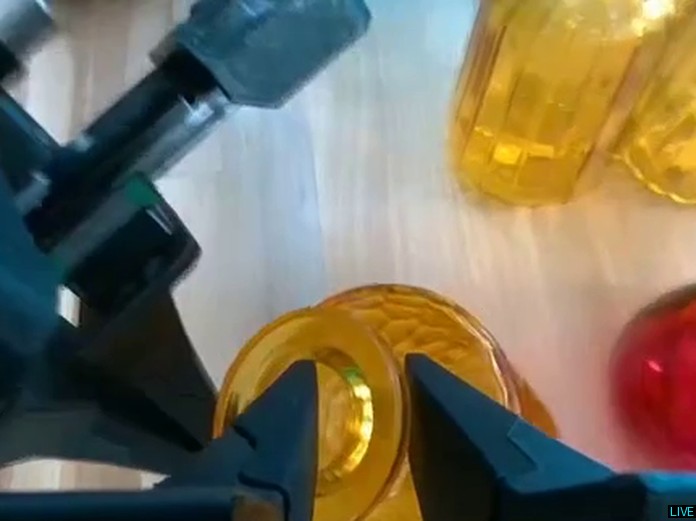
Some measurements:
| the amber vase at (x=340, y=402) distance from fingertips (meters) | 0.009 |
